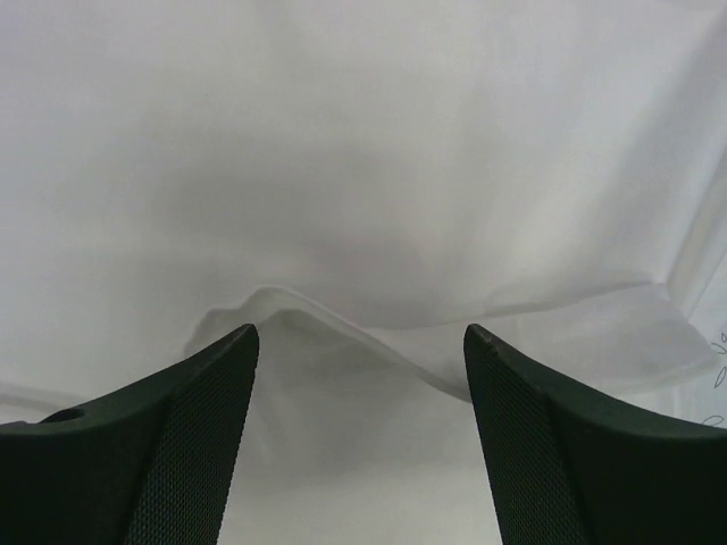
Tell me how far into the scene the spot at pixel (x=360, y=463) sits, measured from the camera. In inches, please. About 7.4 inches.
How much more distant than the spot at pixel (x=623, y=517) is the spot at pixel (x=319, y=454) in inches? About 4.9 inches.
What distance separates the spot at pixel (x=91, y=357) from the spot at pixel (x=623, y=517) in inches? About 7.0 inches.
What distance is the spot at pixel (x=411, y=317) from the camera at in inches? About 7.1 inches.
the depth at the spot at pixel (x=91, y=357) in inches? About 6.7 inches.
Report the point-to-point distance between the spot at pixel (x=119, y=469) and the spot at pixel (x=360, y=463). In inches, please. About 5.3 inches.
Depth ordering question: the spot at pixel (x=119, y=469) in front of the spot at pixel (x=307, y=361) relative to the camera? Yes.
